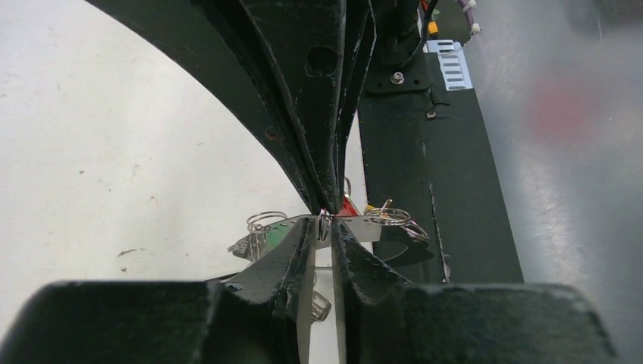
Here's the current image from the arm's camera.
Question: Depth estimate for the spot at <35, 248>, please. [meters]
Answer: 0.313

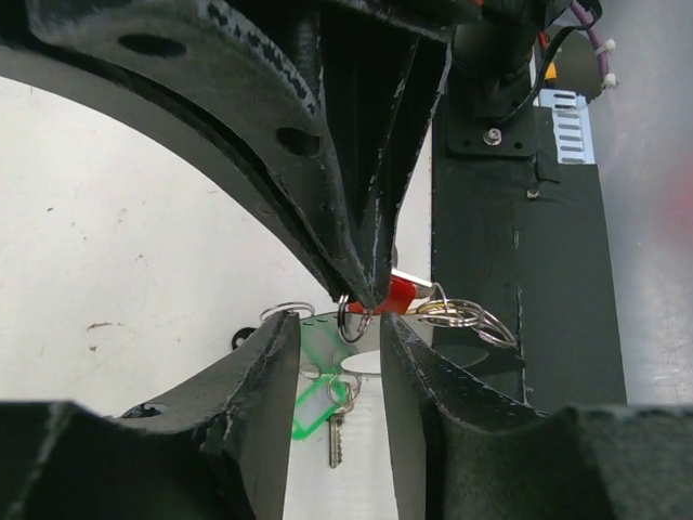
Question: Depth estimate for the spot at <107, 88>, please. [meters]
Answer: 0.076

